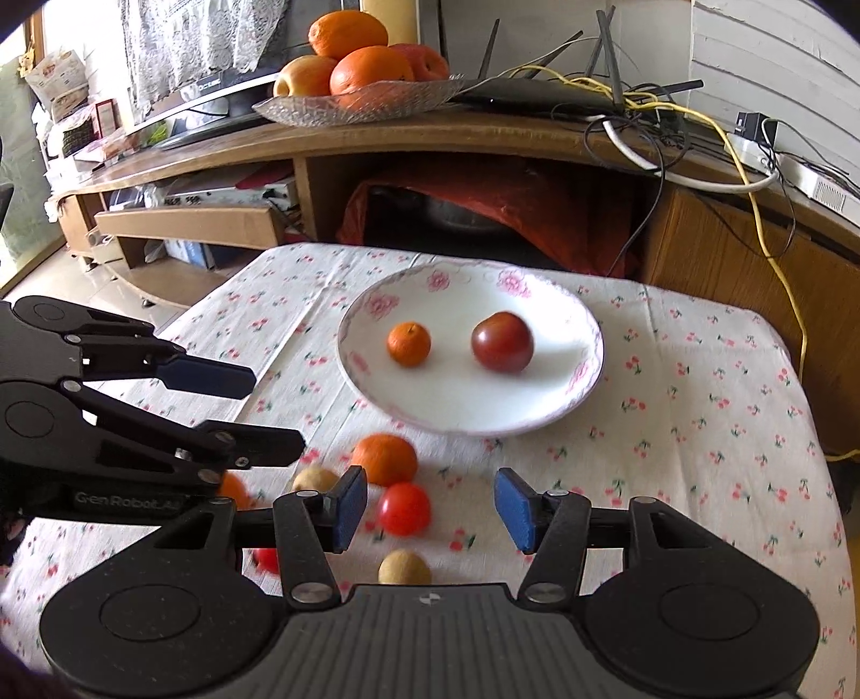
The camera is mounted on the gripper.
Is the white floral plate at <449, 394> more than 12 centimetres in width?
Yes.
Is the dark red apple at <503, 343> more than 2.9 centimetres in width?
Yes.
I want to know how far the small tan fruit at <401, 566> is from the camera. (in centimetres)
16.4 centimetres.
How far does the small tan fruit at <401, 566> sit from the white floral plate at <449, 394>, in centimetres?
12.0 centimetres.
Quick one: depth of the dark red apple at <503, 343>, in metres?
0.246 metres.
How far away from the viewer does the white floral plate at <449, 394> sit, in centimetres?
25.6 centimetres.
